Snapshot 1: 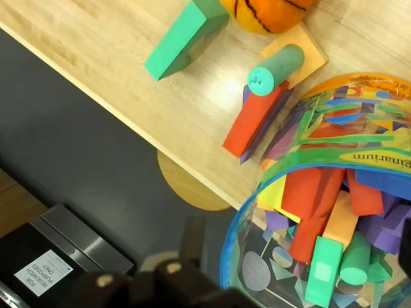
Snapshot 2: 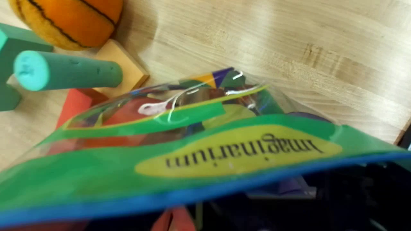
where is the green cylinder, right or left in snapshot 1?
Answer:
Right
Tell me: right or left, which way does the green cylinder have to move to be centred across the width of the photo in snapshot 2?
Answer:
Right
